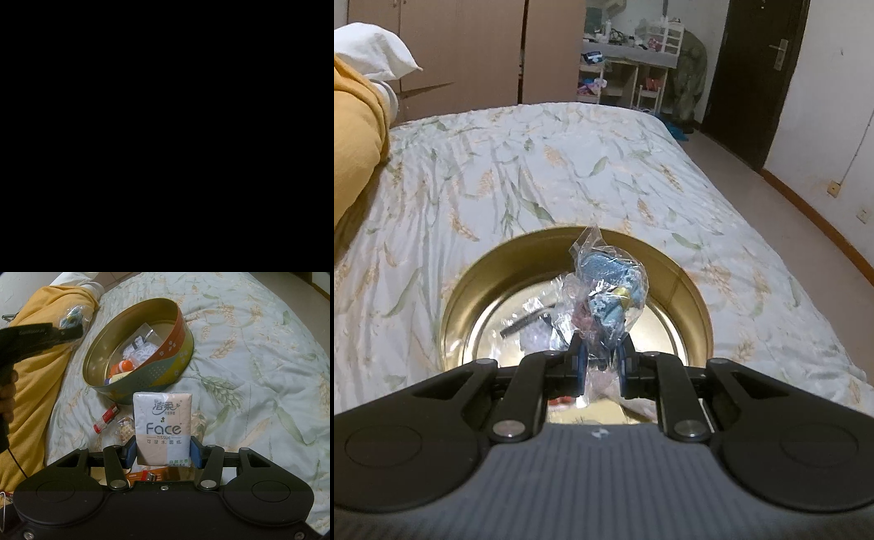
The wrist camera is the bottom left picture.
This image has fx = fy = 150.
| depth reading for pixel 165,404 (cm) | 11.8 |
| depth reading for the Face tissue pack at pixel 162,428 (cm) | 12.1 |
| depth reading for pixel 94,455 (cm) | 9.1 |
